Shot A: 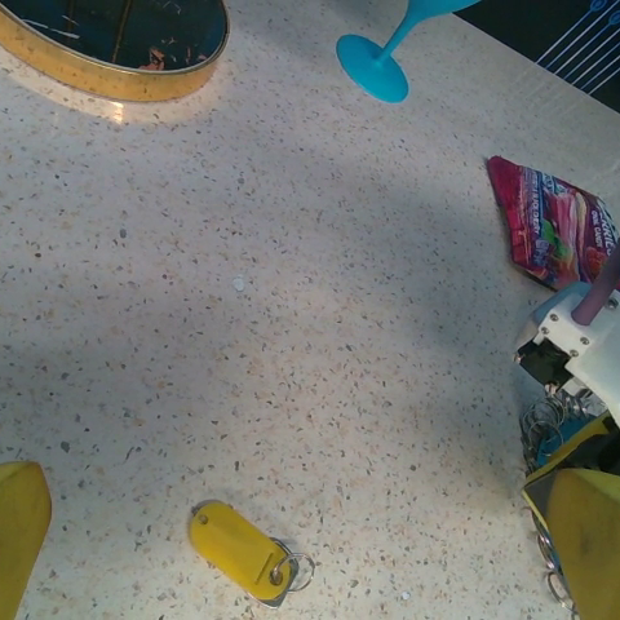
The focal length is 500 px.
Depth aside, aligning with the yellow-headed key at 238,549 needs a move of 24 mm to the left and 109 mm down.
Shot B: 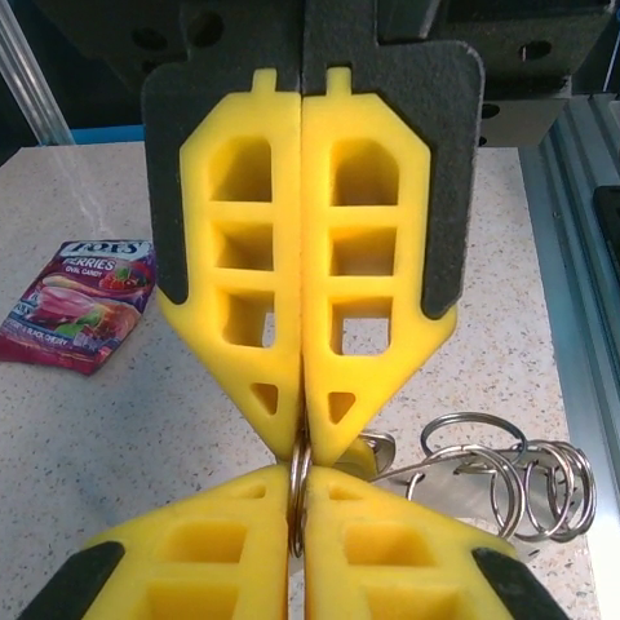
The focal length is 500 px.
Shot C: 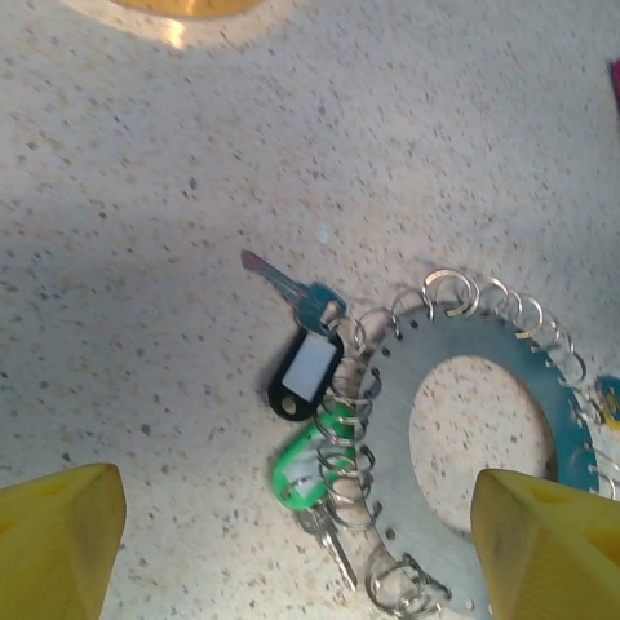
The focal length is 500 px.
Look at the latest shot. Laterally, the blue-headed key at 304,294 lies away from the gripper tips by 2 mm to the right.
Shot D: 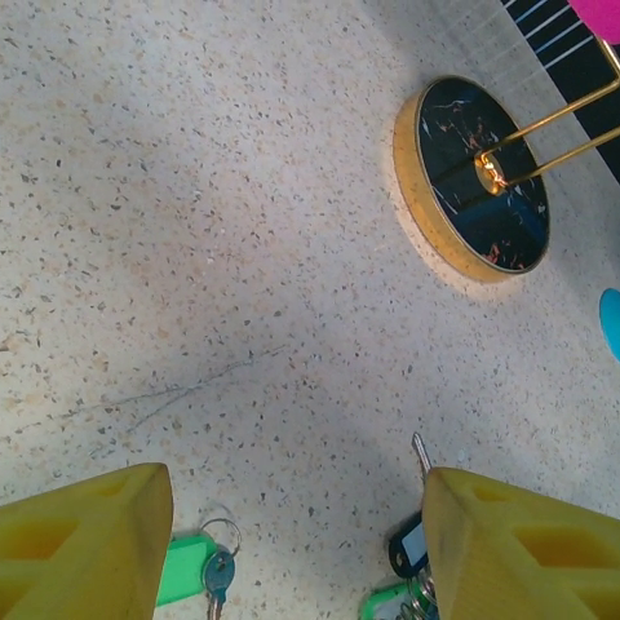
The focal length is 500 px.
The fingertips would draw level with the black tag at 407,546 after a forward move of 108 mm.
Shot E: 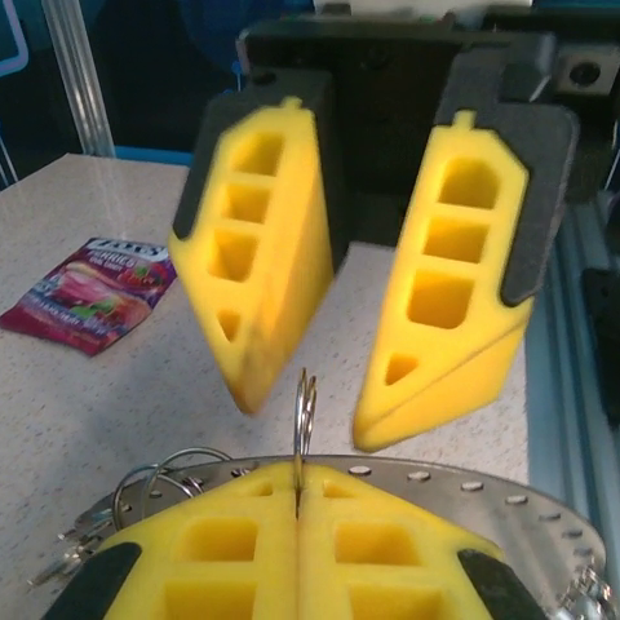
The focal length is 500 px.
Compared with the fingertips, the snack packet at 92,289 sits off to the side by 195 mm to the left.
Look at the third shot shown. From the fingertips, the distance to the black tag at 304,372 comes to 117 mm.
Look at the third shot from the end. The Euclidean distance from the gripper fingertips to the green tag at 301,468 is 110 mm.
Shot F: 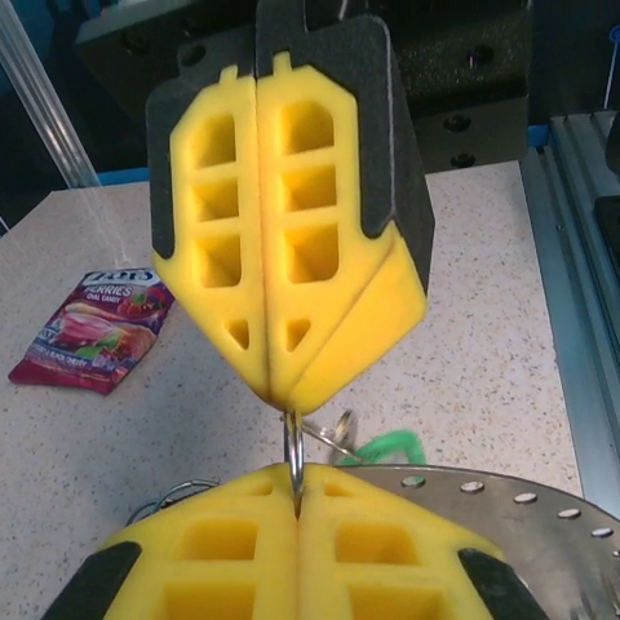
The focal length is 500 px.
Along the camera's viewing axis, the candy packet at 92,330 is 461 mm out.
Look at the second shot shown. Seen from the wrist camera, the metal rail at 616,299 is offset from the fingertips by 243 mm to the right.
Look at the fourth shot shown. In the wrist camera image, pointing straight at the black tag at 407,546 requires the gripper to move down.
